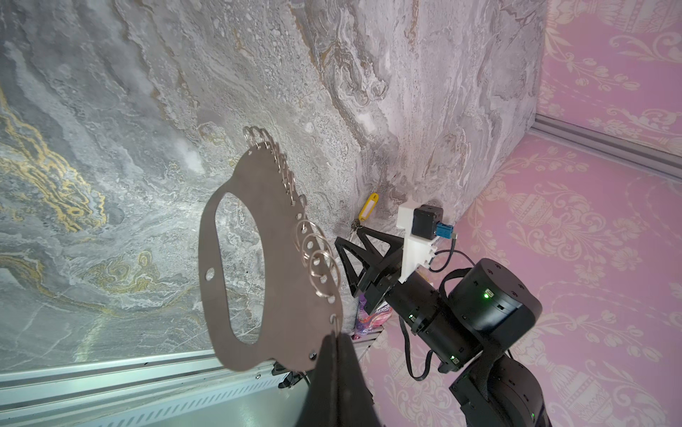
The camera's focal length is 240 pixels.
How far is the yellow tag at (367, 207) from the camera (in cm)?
36.8
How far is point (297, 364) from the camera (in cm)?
12.1
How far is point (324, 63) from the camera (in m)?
0.229
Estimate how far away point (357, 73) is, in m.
0.255
